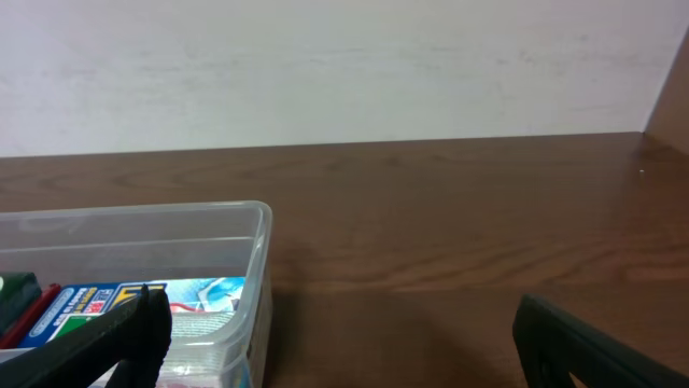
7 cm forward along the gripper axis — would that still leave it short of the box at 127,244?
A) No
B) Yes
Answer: B
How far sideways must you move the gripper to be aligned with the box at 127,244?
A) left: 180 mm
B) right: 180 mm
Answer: A
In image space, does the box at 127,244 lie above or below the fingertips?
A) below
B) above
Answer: B
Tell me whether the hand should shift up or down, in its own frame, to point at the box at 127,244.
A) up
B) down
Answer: B
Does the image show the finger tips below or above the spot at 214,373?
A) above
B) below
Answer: A
